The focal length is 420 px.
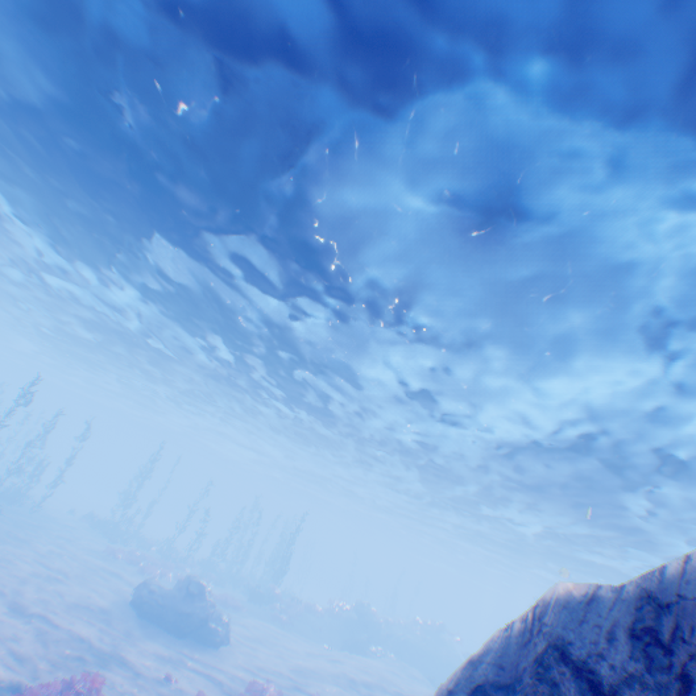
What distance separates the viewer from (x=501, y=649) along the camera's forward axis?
5.42 metres

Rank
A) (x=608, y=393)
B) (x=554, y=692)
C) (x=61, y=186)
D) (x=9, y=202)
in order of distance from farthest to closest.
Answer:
(x=9, y=202) > (x=61, y=186) > (x=608, y=393) > (x=554, y=692)

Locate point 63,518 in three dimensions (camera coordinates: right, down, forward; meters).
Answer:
(-22.88, 13.78, 32.65)

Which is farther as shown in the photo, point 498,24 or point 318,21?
point 318,21

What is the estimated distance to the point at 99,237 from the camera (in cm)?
1656

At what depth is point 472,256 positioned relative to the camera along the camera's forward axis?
32.6ft

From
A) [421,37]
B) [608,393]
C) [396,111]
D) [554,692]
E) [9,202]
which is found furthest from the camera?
[9,202]

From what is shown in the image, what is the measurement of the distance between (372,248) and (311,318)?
511 centimetres

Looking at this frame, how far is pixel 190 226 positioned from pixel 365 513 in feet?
175

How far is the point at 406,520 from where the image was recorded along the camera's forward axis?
160 feet

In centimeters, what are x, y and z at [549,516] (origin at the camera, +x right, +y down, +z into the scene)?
(1199, 1010, 2521)

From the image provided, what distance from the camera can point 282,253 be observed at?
12.7 meters

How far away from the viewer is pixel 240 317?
1782 cm

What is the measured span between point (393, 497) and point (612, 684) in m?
38.0

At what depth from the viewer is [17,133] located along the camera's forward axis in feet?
41.6

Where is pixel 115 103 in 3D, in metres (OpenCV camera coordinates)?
(-5.54, -5.79, 10.11)

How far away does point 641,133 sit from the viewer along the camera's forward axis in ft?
21.6

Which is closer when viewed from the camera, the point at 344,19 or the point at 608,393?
the point at 344,19

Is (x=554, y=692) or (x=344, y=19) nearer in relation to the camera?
(x=554, y=692)

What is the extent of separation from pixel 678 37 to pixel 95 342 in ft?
119

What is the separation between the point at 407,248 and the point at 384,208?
124cm

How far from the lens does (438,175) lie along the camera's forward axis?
27.8ft

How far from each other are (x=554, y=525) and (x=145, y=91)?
29621mm
